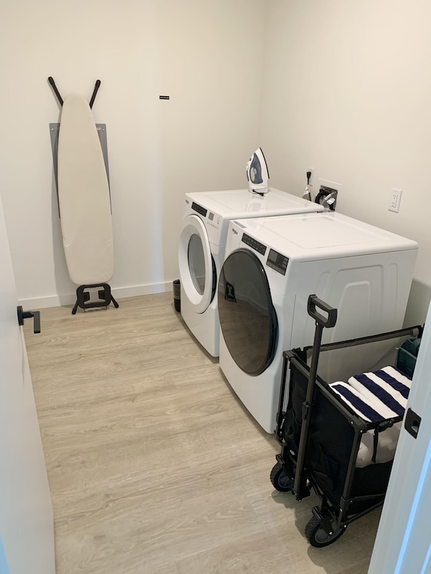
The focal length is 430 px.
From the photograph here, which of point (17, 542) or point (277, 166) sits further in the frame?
point (277, 166)

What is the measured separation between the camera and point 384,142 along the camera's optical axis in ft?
7.02

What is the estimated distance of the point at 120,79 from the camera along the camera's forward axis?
9.16ft

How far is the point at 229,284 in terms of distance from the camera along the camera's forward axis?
2.06 meters

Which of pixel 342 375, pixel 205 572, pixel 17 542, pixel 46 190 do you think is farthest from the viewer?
pixel 46 190

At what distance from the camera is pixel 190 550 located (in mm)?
1489

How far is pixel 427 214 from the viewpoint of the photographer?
6.45 feet

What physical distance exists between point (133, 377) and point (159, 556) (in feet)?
3.41

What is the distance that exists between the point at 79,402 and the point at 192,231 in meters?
1.13

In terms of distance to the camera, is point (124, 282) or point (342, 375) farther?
point (124, 282)

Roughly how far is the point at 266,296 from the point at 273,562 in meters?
0.94

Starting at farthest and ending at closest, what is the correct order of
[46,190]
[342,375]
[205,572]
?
[46,190] → [342,375] → [205,572]

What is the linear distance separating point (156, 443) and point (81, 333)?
1.12m

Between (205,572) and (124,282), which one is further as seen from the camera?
(124,282)

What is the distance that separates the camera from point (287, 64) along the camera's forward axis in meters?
2.82

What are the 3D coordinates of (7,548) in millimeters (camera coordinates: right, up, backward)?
(-348, -437, -717)

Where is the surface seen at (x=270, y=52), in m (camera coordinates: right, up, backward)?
(0.38, 1.64, -3.00)

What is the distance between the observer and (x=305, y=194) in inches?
106

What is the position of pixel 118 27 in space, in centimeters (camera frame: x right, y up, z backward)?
(-60, 162, -268)

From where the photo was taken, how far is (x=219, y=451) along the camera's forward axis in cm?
190

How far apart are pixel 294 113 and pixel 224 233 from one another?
3.84ft

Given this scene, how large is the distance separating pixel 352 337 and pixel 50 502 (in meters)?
1.37

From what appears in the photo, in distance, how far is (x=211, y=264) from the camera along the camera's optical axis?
2275mm
